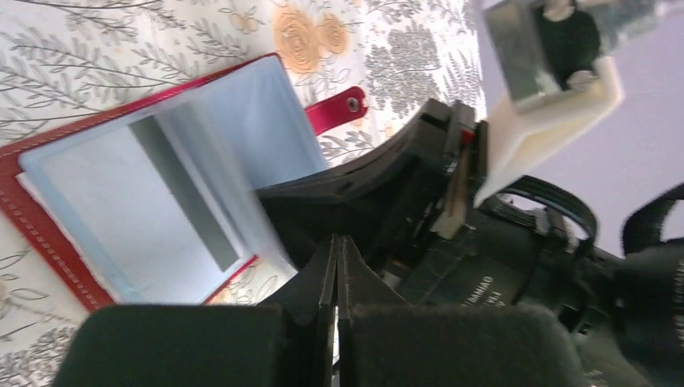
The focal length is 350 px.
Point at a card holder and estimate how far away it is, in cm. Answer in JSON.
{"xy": [143, 183], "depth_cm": 16.0}
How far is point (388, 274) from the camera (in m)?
0.141
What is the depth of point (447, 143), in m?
0.124
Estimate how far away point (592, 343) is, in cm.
13.1
